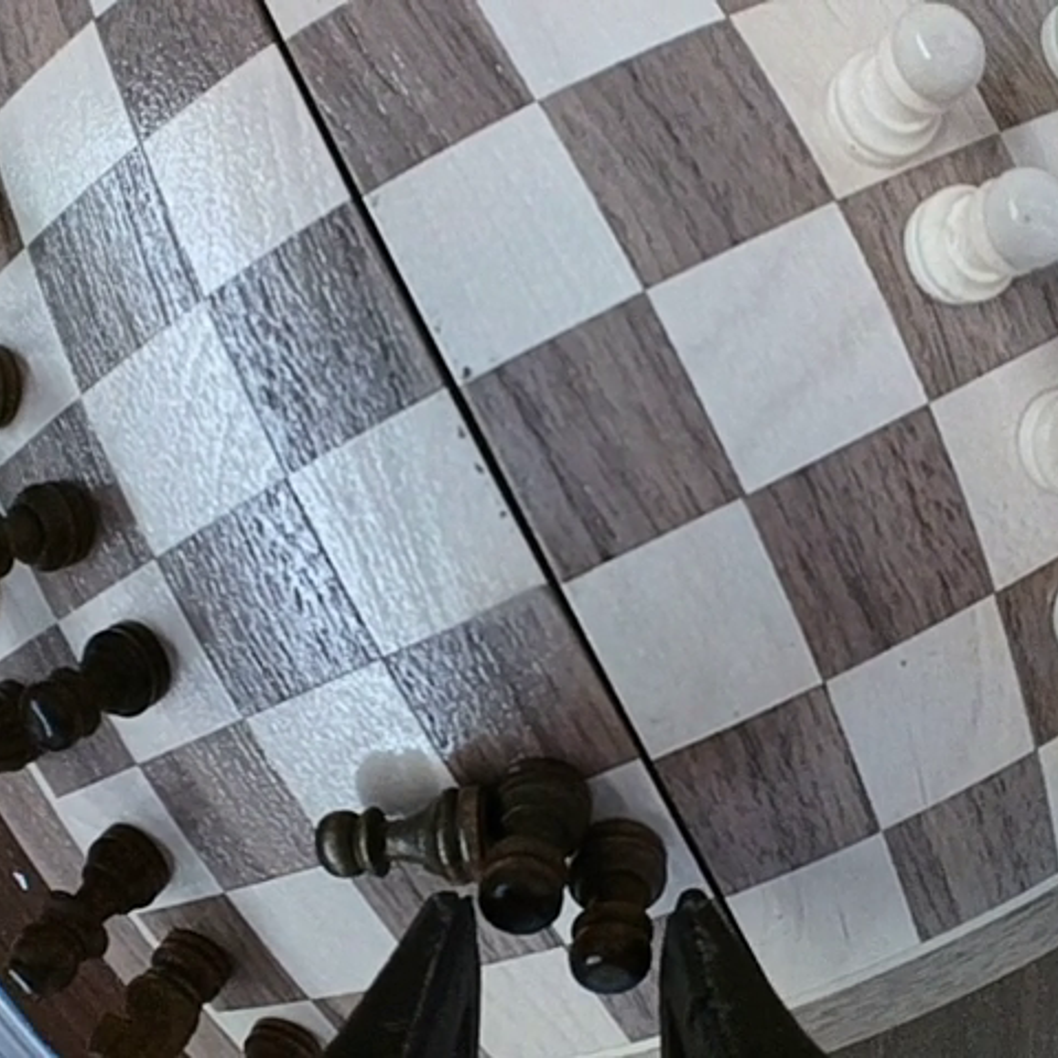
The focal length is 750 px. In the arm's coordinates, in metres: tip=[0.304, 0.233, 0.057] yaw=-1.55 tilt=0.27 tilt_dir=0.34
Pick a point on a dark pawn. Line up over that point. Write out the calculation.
Dark pawn: at (126, 869)
Where the gripper would land: (567, 923)
Error right in the picture ~ -0.085 m
Error up in the picture ~ -0.014 m, after correcting for the viewing angle (in raw pixels, the point is above the landing spot)
Picture right, in the arm's axes = (cos(yaw), sin(yaw)) = (cos(-1.55), sin(-1.55)) = (0.021, -1.000)
Picture up, in the arm's axes = (-sin(yaw), cos(yaw)) = (1.000, 0.021)
Move = error right * picture right + error up * picture up = -0.085 * (0.021, -1.000) + (-0.014) * (1.000, 0.021) = (-0.016, 0.085) m
Target = tip + move = (0.304, 0.233) + (-0.016, 0.085) = (0.288, 0.318) m
Length of the move = sqrt((-0.016)**2 + 0.085**2) = 0.086 m
Lined up already (within 0.02 m)? 0.086 >= 0.02, so no
